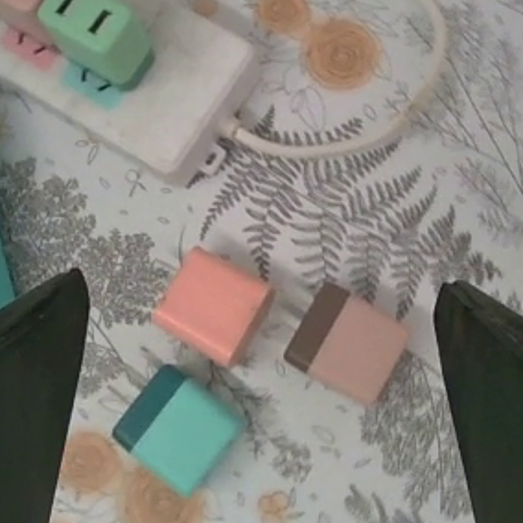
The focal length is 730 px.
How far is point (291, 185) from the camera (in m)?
0.365
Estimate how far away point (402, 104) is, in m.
0.371
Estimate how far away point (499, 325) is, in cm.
11.4
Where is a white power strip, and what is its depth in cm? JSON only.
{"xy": [161, 122], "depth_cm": 34.8}
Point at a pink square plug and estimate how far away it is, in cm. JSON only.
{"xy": [214, 306], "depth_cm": 32.6}
